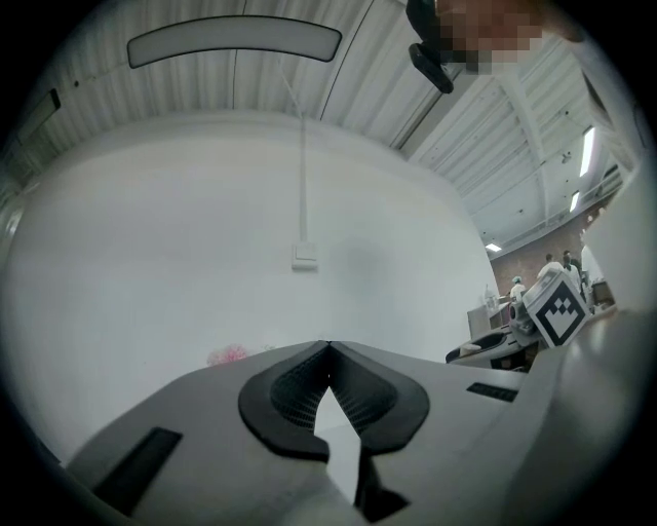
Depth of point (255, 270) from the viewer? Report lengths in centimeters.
About 47.4 cm.
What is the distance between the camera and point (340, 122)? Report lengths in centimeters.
About 109.3 cm.
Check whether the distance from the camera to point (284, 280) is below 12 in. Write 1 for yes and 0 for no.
0
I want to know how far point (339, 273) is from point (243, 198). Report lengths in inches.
About 19.1 in.
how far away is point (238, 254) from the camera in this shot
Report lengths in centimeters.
About 47.3 cm.
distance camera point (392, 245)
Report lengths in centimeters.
About 73.6 cm.
